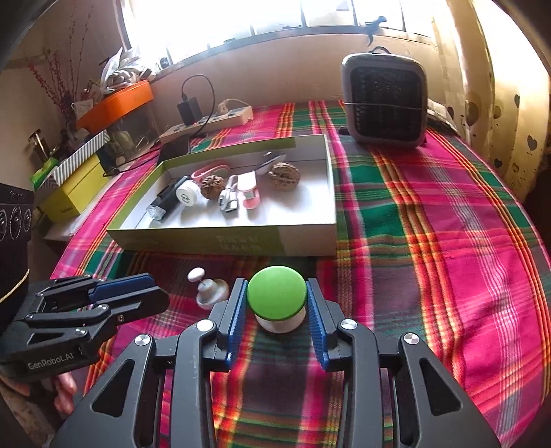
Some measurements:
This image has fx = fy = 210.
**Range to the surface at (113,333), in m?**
Approximately 0.085 m.

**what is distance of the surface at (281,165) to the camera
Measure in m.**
The surface at (281,165) sits about 0.203 m away.

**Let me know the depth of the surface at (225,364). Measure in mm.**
The surface at (225,364) sits about 65 mm away.

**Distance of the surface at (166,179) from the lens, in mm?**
Its depth is about 291 mm.

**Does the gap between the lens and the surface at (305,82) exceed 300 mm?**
Yes.

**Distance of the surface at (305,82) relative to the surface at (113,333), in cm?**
Just about 62.0 cm.

